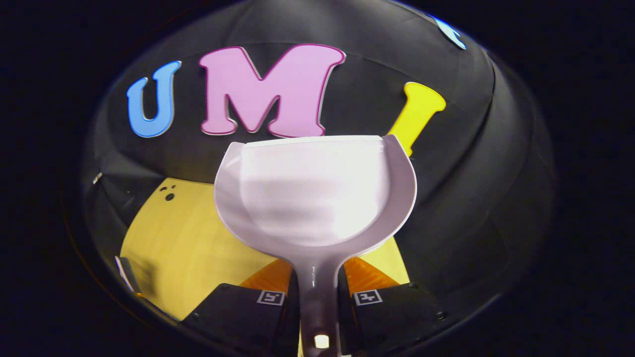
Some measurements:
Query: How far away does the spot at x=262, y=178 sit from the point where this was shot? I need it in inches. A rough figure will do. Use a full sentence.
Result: From the viewpoint of this photo, the spot at x=262, y=178 is 7 inches away.
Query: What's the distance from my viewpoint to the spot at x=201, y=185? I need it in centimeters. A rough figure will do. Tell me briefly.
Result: The spot at x=201, y=185 is at a depth of 54 centimeters.
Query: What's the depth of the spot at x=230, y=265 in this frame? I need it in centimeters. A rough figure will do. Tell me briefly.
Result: The depth of the spot at x=230, y=265 is 34 centimeters.
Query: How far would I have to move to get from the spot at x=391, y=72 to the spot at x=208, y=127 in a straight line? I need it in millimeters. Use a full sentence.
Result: The direct distance between the spot at x=391, y=72 and the spot at x=208, y=127 works out to 396 millimeters.
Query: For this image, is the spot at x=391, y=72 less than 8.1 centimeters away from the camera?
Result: No
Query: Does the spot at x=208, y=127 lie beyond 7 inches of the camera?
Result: Yes
